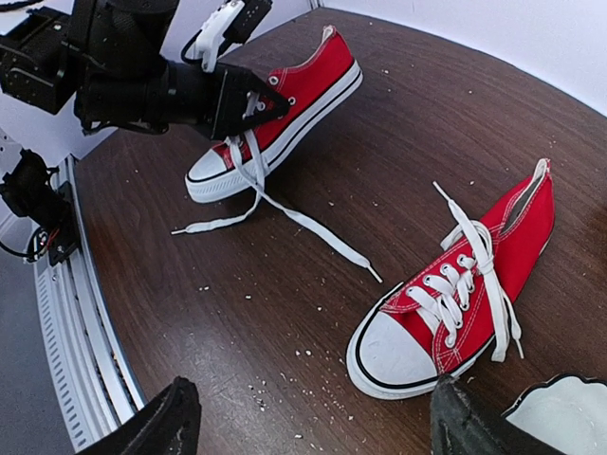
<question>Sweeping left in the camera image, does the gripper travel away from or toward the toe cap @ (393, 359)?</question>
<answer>Away from.</answer>
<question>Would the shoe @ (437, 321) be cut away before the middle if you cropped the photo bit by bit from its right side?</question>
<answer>Yes.</answer>
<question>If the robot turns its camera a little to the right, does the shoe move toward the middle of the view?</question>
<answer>Yes.</answer>
